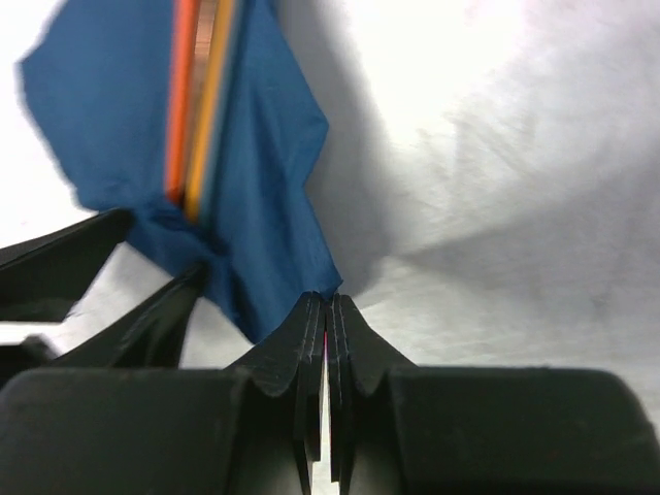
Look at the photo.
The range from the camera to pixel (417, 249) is 6.3 in.
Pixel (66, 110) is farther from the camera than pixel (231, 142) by 1.9 in.
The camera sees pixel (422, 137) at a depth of 5.7 in.
